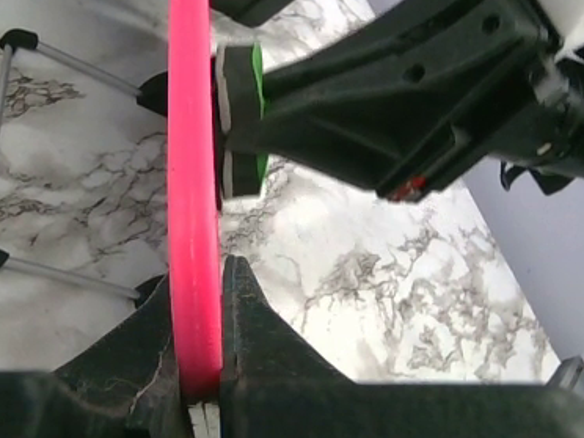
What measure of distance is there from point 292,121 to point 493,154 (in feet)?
0.316

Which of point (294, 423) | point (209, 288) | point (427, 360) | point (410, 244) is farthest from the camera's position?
point (410, 244)

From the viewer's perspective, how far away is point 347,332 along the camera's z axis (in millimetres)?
486

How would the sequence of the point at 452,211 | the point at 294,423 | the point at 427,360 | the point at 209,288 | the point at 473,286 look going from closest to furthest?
the point at 294,423
the point at 209,288
the point at 427,360
the point at 473,286
the point at 452,211

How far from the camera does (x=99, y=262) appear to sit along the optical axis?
33.7 cm

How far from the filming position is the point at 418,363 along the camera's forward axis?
1.784ft

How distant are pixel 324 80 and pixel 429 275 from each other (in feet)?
1.368

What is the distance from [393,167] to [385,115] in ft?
0.097

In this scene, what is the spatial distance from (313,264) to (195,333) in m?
0.409

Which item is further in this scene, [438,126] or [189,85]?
[438,126]

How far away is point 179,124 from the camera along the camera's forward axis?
8.8 cm

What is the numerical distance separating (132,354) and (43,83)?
1.044 feet

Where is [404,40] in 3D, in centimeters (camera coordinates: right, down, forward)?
(4.5, -7.3, 25.0)

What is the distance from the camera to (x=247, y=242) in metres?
0.441

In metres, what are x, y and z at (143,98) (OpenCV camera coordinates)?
(-0.103, -0.084, 0.418)

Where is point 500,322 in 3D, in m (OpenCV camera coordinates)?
(0.230, 0.114, 0.708)

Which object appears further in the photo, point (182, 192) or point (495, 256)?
point (495, 256)

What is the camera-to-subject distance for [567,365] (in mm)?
804

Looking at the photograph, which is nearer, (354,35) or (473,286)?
(354,35)

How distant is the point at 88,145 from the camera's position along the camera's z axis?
14.42 inches

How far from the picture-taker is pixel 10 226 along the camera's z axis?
305 millimetres

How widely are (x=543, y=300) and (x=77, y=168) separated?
665 millimetres

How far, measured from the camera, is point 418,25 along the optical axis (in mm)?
247
